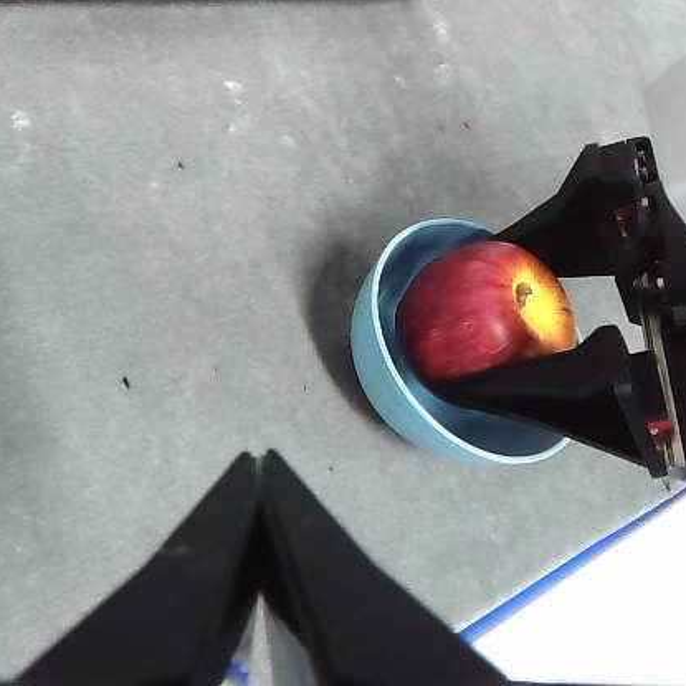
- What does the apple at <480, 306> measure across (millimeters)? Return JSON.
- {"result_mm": 76}
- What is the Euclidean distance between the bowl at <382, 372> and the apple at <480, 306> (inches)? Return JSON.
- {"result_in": 2.0}
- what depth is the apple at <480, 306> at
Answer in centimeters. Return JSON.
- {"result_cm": 33.1}
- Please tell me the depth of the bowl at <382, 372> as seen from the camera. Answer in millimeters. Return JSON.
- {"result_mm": 336}
